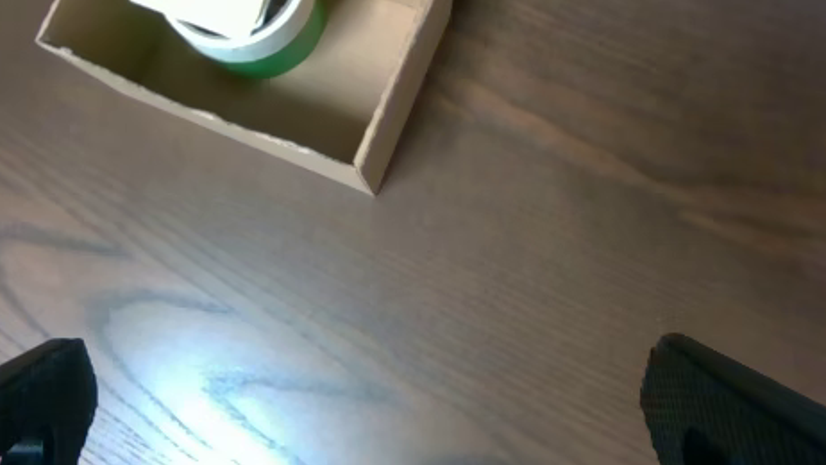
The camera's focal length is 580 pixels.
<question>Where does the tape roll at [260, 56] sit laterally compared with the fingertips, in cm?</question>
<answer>6.3 centimetres to the left</answer>
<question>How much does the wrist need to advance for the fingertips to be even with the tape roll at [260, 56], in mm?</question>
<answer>263 millimetres</answer>
